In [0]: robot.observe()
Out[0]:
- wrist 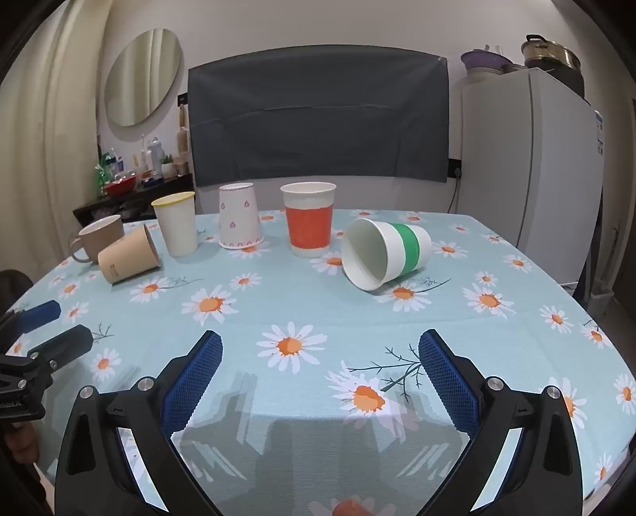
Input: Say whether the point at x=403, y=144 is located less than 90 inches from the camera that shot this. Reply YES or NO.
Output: YES
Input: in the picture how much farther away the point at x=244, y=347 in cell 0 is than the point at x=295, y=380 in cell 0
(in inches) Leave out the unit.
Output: 1.1
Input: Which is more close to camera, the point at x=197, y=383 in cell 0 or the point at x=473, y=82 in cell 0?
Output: point at x=197, y=383 in cell 0
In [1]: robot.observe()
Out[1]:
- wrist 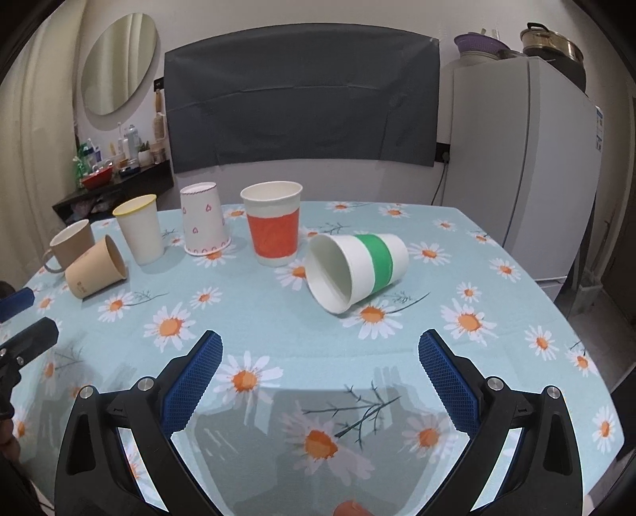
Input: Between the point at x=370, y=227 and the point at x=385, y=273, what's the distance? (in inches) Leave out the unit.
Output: 7.3
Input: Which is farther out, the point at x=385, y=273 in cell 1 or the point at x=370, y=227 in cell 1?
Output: point at x=370, y=227 in cell 1
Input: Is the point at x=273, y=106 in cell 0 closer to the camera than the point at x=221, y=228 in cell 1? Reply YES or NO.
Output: NO
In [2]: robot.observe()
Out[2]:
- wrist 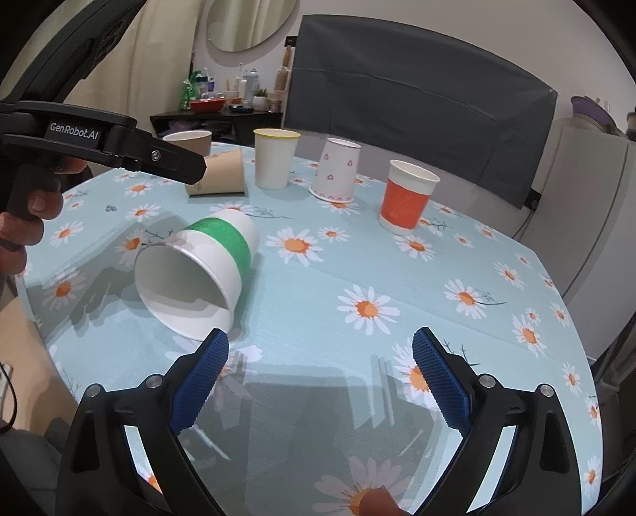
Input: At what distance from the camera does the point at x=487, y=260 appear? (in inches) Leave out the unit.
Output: 12.8
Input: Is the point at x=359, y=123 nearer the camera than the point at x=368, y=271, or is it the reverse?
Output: point at x=368, y=271
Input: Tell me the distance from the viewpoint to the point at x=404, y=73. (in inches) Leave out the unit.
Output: 27.7
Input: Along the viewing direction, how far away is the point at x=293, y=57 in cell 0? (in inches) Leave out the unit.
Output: 29.0
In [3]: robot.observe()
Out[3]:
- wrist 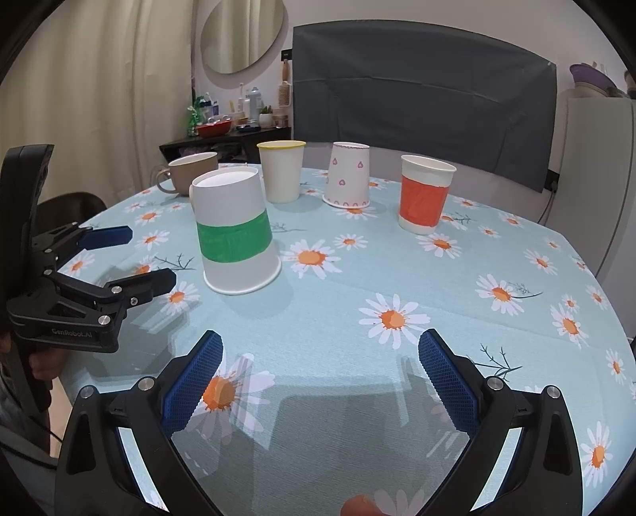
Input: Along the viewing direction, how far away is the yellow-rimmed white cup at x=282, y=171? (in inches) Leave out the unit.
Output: 13.0
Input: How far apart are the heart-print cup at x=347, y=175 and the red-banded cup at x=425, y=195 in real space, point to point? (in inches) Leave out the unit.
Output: 4.6
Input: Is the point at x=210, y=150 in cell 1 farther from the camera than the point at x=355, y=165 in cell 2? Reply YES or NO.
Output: YES
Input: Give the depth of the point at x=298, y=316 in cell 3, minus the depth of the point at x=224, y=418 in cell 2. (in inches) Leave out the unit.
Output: 2.6
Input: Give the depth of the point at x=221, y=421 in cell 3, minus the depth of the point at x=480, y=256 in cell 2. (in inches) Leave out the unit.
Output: -8.9
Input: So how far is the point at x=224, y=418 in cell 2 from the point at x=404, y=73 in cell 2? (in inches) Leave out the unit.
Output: 43.5
